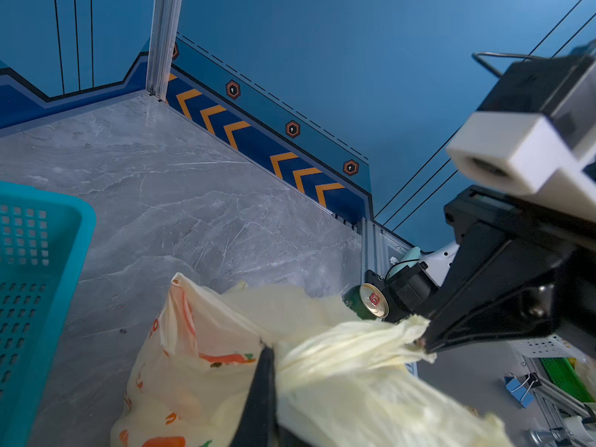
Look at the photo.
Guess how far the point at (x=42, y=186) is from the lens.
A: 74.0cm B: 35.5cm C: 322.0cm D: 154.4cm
B
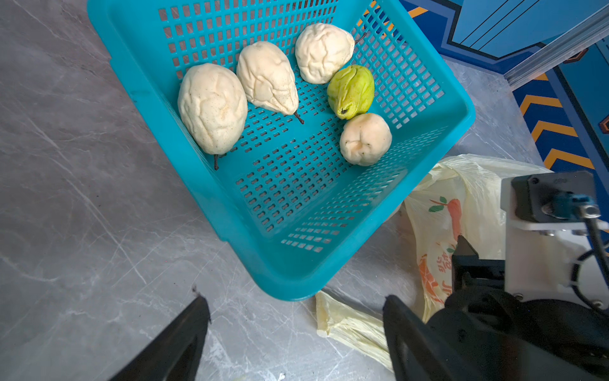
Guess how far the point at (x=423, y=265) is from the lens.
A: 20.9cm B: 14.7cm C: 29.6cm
C
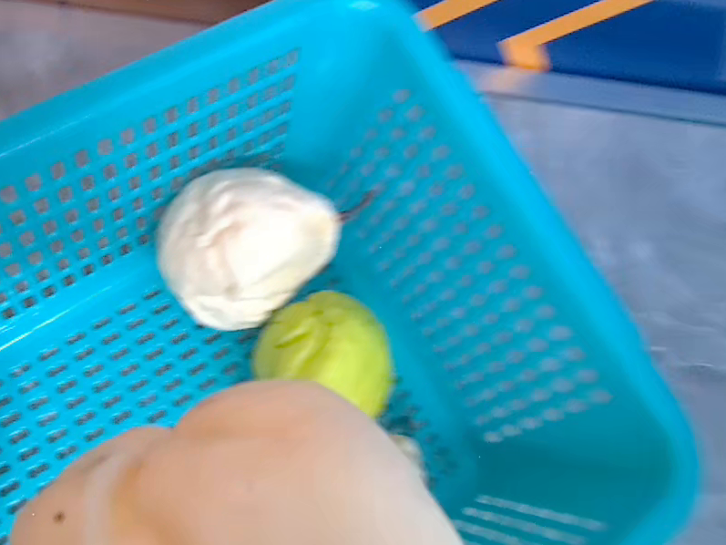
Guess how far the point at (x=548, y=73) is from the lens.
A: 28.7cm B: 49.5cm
B
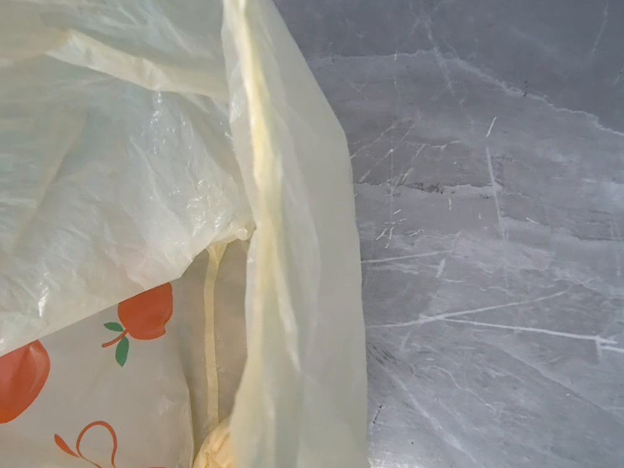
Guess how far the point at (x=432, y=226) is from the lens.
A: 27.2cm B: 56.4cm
A
